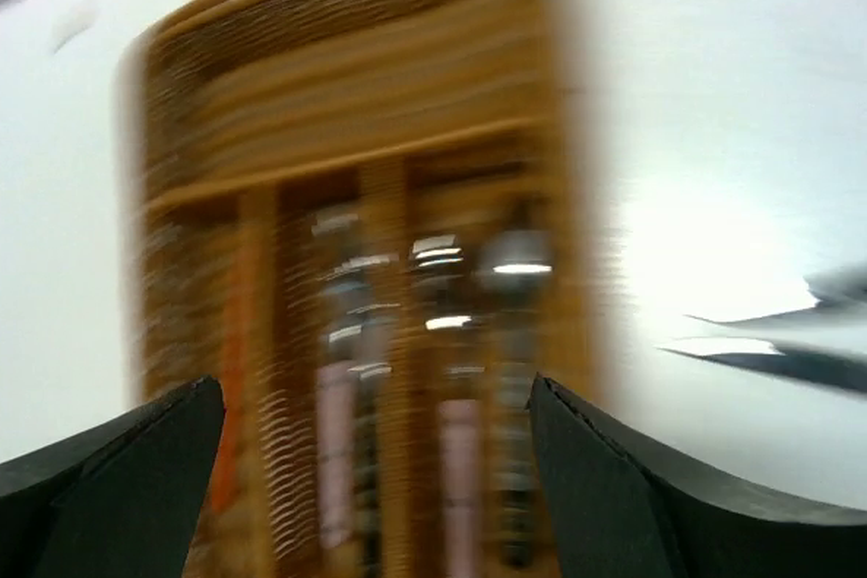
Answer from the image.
(1) I'm aiming for the knife at <803, 363>: left or right from here? Reply in plain English.
Solution: For the knife at <803, 363>, it's right.
(2) how far forward along the tool axis is the knife at <803, 363> relative to the finger tips
Reply in plain English.
Solution: The knife at <803, 363>: 8.0 centimetres.
(3) the wicker tray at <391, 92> less than 60 centimetres from the end effector fingertips
Solution: yep
